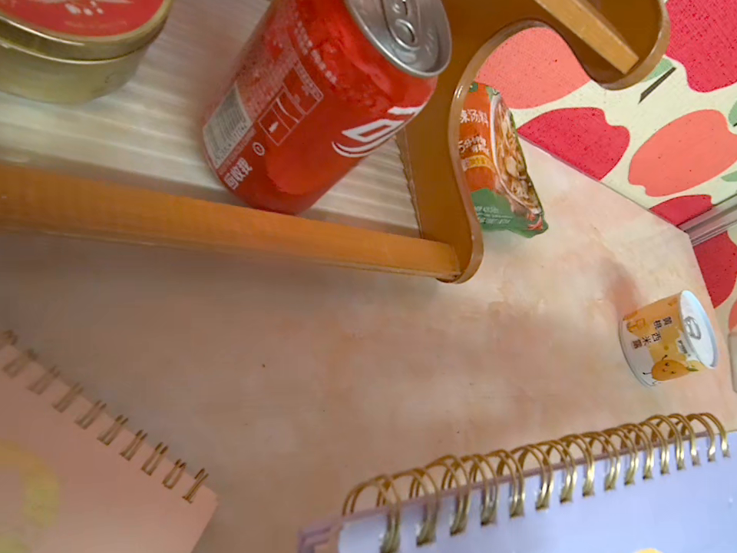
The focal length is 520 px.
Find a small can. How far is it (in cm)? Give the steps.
Position in the image: (347, 51)
Endpoints: (255, 29), (405, 124)
Apparent size = sqrt((405 - 255)**2 + (124 - 29)**2) = 178 px
True size ~ 6.4 cm
Depth = focal length * true size / apparent size = 520 * 6.4 / 178 = 18.7 cm
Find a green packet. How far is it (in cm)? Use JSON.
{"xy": [490, 153], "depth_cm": 38.6}
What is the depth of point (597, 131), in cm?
58.9
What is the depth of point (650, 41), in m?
0.24
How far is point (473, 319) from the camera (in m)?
0.36
